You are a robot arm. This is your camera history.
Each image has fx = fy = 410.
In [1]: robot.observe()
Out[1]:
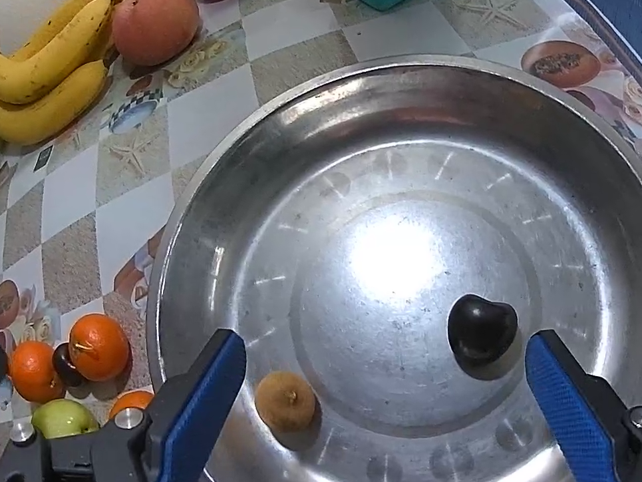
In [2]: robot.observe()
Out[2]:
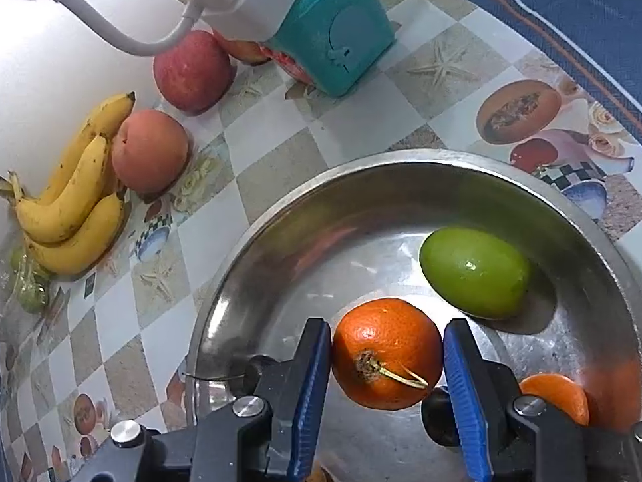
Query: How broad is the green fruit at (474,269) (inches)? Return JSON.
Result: {"value_in": 1.4}
